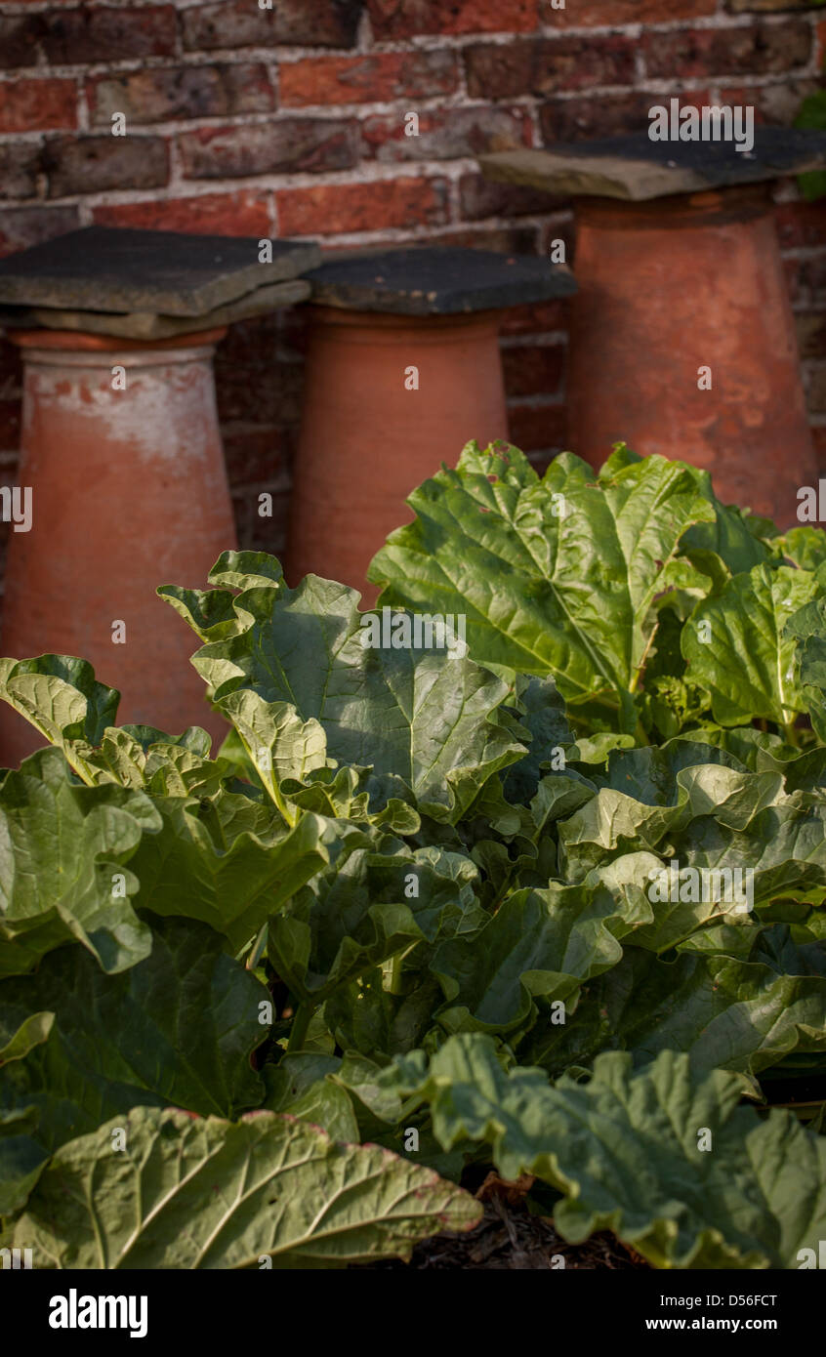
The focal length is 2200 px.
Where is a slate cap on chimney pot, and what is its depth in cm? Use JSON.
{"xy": [437, 281], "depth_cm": 246.5}
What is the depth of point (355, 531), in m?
2.54
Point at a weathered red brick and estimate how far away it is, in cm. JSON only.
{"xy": [181, 93], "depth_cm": 266.8}
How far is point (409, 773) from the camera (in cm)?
136.5
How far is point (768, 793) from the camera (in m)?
1.28
